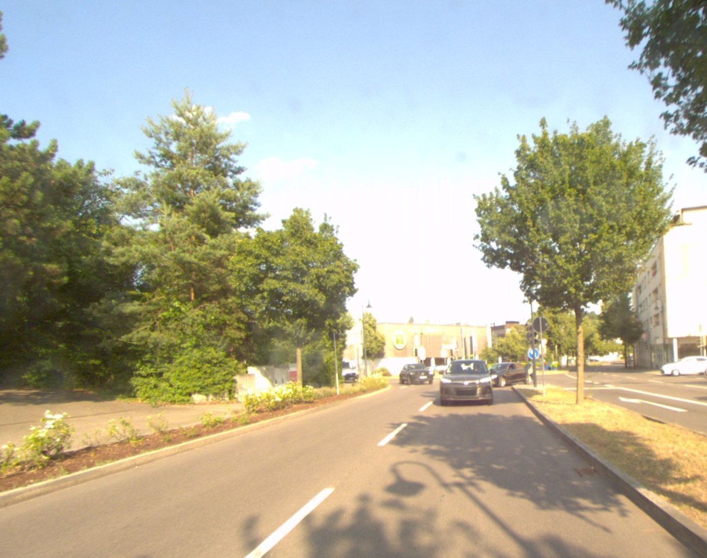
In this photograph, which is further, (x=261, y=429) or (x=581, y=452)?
(x=261, y=429)

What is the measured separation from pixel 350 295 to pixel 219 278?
4.44 m

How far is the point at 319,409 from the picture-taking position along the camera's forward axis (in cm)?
1597

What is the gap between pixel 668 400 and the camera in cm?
1404

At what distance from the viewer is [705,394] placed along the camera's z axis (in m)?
15.1

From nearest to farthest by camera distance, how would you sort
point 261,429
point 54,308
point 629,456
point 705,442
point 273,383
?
point 629,456 < point 705,442 < point 261,429 < point 273,383 < point 54,308

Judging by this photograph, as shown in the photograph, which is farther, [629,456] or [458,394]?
[458,394]

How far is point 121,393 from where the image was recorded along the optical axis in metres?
20.4

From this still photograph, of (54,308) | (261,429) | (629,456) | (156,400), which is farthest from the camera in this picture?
(54,308)

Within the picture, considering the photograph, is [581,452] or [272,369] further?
[272,369]

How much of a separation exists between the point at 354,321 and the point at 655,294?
3679 cm

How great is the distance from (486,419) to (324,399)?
27.2 feet

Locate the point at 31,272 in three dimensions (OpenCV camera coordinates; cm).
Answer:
(-788, 4, 1450)

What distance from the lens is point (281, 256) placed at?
1638 centimetres

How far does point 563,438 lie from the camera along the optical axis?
7.68m

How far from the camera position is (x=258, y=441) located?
1072 centimetres

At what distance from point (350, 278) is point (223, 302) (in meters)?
4.53

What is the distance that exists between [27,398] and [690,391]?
2575 cm

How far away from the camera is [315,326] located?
19277 millimetres

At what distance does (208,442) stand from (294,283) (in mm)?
6975

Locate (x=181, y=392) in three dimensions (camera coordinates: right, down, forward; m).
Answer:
(-5.80, 4.11, 17.84)

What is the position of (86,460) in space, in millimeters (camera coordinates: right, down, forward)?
(-4141, 2980, 8317)

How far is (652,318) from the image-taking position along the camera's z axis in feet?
161
